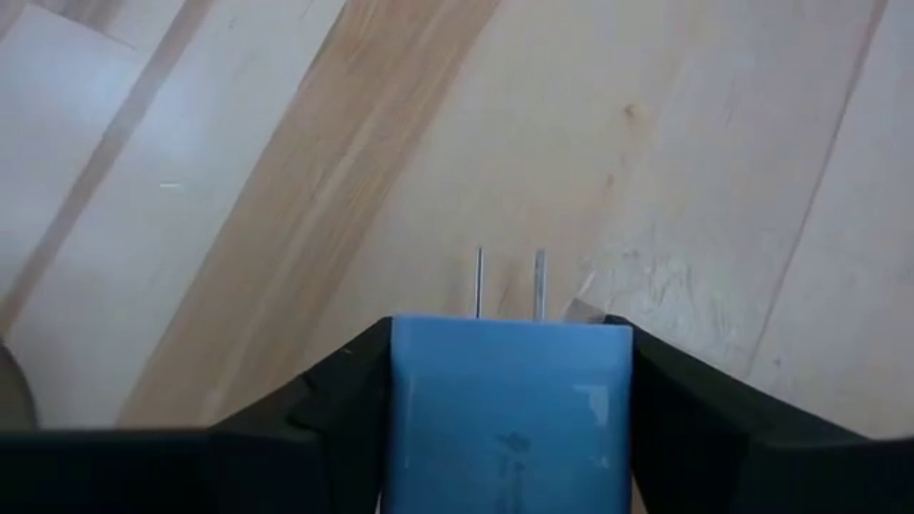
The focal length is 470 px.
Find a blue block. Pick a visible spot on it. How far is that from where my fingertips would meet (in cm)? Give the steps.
Where the fingertips would meet: pixel (502, 337), depth ≈ 10.9 cm
Blue block: pixel (510, 407), depth ≈ 8.0 cm
Forward = object depth − fingertip depth = 8.0 − 10.9 = -2.9 cm
Right of the fingertips ≈ -0.1 cm
Down from the fingertips ≈ 0.7 cm
Straight-line distance = √(forward² + right² + down²) = √((-2.9)² + (-0.1)² + 0.7²) = 3.0 cm
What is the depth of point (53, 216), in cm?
12.0
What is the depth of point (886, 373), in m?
0.103
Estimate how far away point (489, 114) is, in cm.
11.8
